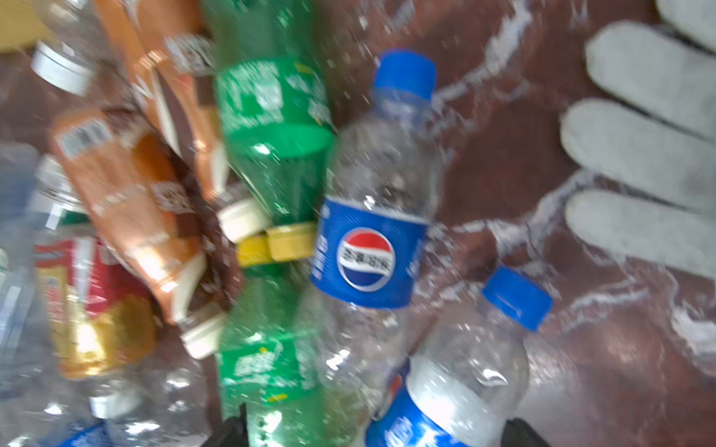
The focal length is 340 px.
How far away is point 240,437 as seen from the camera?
87 millimetres

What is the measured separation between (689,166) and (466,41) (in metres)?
0.124

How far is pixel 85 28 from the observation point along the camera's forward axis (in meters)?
0.230

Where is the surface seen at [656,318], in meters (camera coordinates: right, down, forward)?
(0.151, 0.045, 0.162)

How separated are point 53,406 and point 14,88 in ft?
0.926

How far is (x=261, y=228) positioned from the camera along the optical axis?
0.218m

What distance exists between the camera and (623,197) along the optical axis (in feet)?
0.533

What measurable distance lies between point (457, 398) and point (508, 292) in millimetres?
52

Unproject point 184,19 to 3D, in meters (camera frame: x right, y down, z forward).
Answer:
(-0.099, -0.109, 0.203)

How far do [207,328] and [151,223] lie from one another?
0.242 feet

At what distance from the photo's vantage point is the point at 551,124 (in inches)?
7.02

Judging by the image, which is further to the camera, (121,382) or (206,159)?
(121,382)

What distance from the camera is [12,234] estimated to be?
26.5 centimetres

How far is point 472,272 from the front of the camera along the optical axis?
0.194 meters

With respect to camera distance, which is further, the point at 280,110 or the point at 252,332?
the point at 252,332

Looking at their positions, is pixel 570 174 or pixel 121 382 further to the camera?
pixel 121 382

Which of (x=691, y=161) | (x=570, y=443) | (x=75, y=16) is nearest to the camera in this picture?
(x=691, y=161)

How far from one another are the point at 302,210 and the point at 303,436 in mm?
117

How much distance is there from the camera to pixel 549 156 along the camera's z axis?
17.9 cm

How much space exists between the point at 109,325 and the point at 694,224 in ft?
1.145

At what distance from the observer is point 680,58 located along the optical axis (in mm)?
153

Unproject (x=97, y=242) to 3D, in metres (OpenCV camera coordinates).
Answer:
(-0.178, 0.013, 0.237)

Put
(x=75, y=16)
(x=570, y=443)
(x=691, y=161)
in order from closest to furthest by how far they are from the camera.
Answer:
(x=691, y=161) < (x=570, y=443) < (x=75, y=16)
